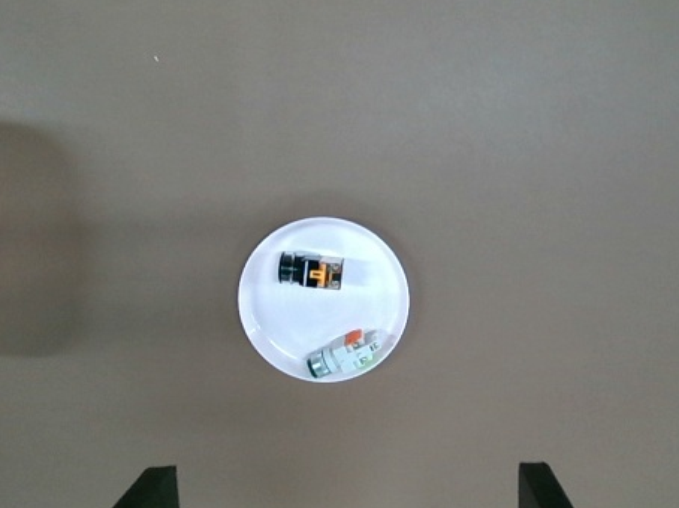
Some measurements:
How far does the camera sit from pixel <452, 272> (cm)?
63.3 cm
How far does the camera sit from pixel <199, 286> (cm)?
65.2 cm
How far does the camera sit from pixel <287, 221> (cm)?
63.4 cm
